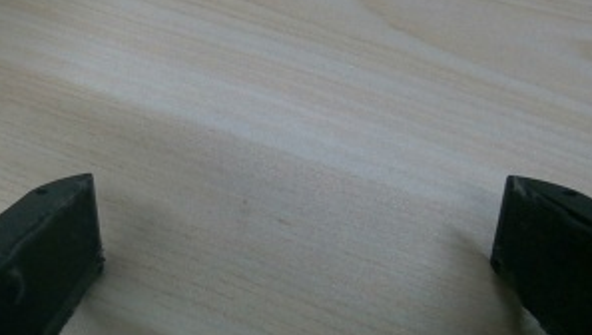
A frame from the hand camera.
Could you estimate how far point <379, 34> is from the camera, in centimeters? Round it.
Around 14 centimeters.
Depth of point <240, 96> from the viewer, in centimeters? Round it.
It's about 12 centimeters away.
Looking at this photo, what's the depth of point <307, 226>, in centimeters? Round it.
Looks like 11 centimeters.
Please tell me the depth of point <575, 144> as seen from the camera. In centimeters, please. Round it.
12 centimeters from the camera.
